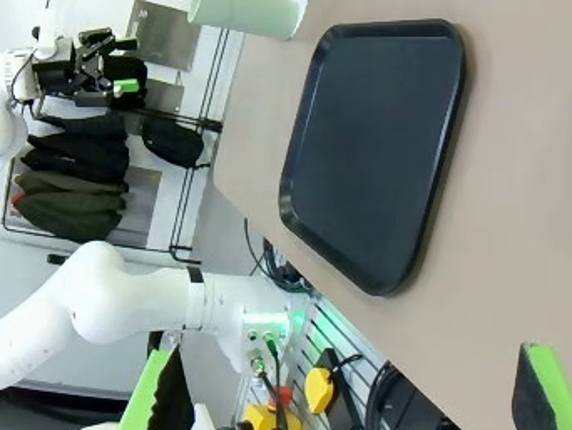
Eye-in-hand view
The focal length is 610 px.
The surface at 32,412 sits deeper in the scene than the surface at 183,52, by 2.2 feet.
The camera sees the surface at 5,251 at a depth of 13.8 feet.
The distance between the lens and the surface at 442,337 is 1.6 feet.
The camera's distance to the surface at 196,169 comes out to 15.0 feet.
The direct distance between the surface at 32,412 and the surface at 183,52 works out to 11.2 feet.
